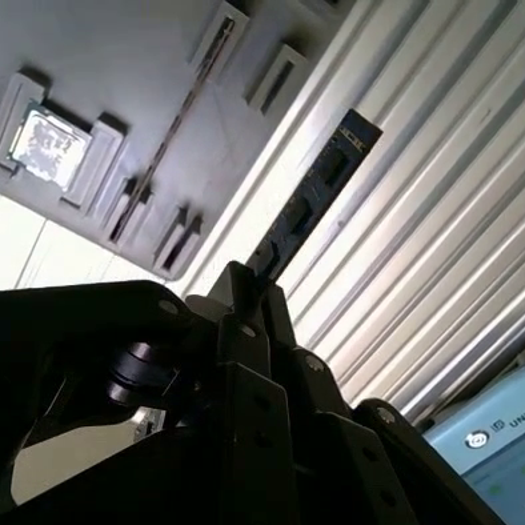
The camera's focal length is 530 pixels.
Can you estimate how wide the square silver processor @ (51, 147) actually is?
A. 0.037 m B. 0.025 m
A.
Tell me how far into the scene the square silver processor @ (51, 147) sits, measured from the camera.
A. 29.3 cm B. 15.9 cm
A.
